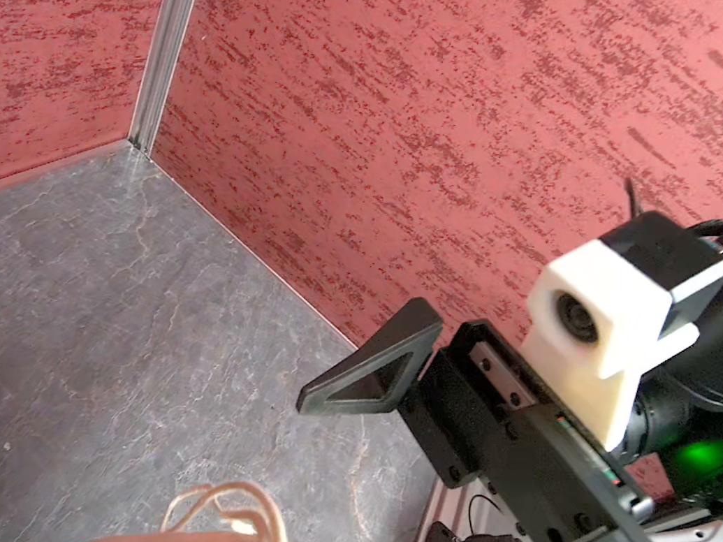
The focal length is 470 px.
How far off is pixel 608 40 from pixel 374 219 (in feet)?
1.111

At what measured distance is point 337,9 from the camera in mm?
654

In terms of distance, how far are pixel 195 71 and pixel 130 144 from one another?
16.6 cm

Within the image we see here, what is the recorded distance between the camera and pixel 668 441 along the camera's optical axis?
0.877 ft

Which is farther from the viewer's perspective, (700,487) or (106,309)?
(106,309)

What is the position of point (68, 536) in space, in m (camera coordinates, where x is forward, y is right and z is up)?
(0.388, -0.274, -0.234)

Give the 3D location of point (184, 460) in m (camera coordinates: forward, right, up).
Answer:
(0.500, -0.203, -0.203)

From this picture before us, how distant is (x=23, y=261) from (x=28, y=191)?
120mm

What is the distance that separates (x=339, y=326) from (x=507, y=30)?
0.487 metres

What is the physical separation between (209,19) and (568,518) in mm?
756

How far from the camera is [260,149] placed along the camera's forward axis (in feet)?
2.537

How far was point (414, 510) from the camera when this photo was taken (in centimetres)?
65.1

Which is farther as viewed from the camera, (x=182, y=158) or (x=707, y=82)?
(x=182, y=158)

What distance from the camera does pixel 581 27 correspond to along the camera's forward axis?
0.582 metres

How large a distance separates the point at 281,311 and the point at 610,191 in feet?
1.505

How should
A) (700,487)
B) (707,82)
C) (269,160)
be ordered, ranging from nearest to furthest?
(700,487) → (707,82) → (269,160)

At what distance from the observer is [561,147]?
63.4 centimetres

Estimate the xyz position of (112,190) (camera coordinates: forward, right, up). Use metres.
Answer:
(0.689, -0.391, 0.118)

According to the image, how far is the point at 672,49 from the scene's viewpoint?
22.23 inches

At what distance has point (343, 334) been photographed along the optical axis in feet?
2.840

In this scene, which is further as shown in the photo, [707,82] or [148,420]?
[707,82]

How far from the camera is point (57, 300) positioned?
1.721ft

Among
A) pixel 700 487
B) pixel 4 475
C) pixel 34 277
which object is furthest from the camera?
pixel 34 277
